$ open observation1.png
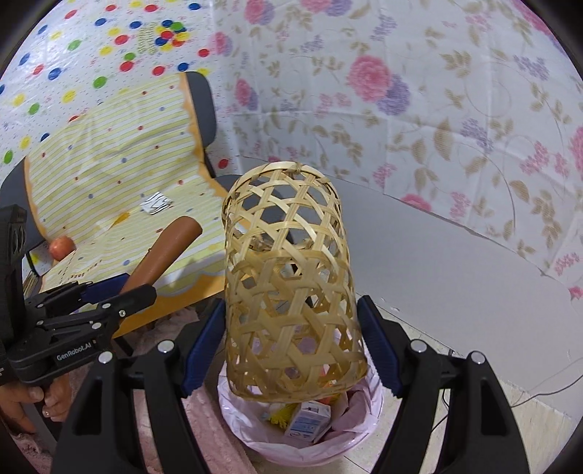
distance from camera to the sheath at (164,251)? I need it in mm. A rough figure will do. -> 166 mm
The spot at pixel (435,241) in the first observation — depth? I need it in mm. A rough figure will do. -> 444 mm
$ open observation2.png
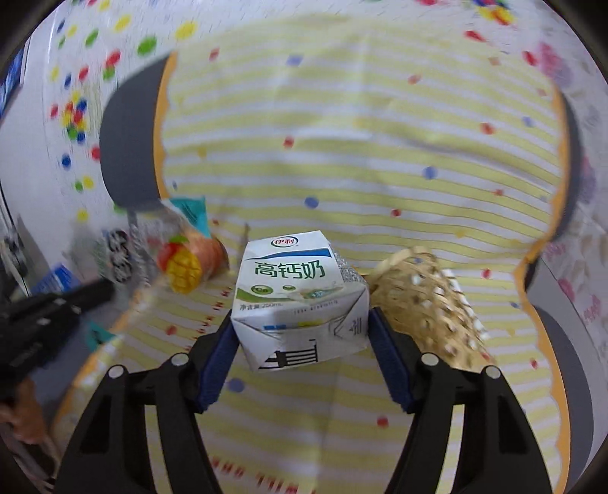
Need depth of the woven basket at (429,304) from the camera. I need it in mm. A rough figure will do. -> 161 mm
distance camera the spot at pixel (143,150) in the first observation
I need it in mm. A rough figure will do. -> 467 mm
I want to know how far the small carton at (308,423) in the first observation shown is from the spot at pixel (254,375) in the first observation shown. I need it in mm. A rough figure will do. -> 409 mm
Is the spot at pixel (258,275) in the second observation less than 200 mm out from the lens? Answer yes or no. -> Yes
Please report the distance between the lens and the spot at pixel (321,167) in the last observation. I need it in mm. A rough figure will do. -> 229 mm
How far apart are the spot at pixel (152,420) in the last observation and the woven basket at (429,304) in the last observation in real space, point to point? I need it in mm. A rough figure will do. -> 261 mm
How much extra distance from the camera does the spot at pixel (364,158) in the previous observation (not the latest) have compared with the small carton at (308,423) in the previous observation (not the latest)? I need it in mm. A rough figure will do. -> 134 mm
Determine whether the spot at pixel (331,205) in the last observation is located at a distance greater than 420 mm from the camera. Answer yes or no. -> No
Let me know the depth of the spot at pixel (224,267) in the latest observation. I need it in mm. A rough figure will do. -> 330 mm
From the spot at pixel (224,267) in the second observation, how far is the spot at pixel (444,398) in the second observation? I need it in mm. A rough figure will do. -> 321 mm
